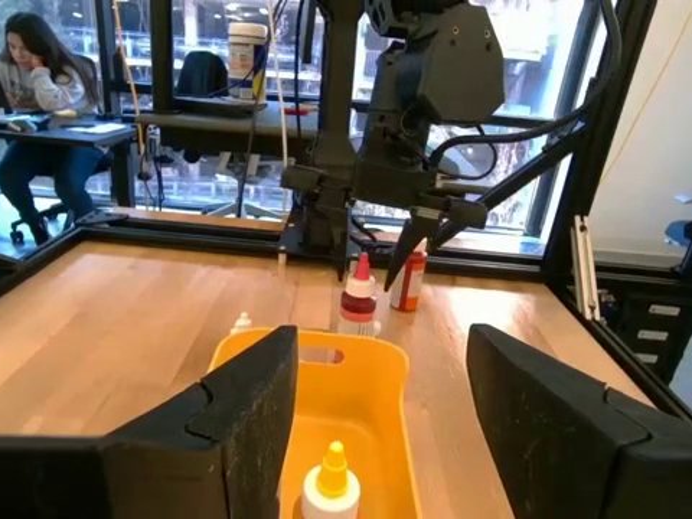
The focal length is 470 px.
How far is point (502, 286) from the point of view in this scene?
69.0cm

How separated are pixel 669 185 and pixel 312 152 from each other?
2.630 meters

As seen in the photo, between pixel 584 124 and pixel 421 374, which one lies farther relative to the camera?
pixel 584 124

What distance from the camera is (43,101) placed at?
1.915 m

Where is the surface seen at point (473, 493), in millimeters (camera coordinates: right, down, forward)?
(93, 171, 341)

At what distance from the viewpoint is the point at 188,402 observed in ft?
0.218

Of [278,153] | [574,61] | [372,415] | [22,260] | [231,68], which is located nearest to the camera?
[372,415]

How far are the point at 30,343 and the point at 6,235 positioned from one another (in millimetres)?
2796

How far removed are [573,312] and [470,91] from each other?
418mm

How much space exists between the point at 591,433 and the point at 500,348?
2.9 centimetres

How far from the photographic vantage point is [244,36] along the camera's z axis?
1314mm

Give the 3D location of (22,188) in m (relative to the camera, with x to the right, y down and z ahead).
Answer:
(-1.553, -0.342, 2.157)

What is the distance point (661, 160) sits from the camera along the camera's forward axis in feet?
8.282

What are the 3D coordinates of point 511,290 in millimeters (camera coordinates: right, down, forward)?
(237, 45, 682)

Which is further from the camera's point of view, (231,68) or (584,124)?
(231,68)

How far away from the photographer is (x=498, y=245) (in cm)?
79.1

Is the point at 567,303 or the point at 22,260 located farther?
the point at 567,303

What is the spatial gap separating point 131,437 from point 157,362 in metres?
0.424

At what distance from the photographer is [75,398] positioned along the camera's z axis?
1.254ft

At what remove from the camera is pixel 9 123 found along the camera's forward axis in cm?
175.6

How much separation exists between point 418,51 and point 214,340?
33.8 centimetres

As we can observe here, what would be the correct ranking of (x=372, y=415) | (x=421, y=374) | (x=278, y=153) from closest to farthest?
1. (x=372, y=415)
2. (x=421, y=374)
3. (x=278, y=153)

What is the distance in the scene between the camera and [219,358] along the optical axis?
14.02 inches
